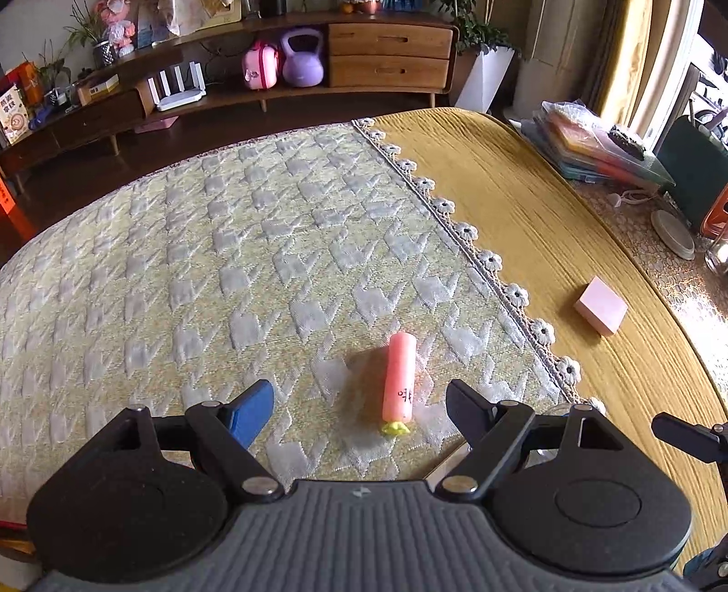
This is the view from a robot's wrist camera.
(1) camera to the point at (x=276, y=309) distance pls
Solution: 0.225 meters
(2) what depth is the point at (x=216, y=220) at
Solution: 0.275 meters
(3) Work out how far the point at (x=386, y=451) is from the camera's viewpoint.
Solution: 0.175 meters
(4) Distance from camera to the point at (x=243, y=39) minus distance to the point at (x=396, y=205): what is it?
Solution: 0.882 meters
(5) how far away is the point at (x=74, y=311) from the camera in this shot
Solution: 0.219 meters
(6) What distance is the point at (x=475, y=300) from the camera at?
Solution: 0.233 meters
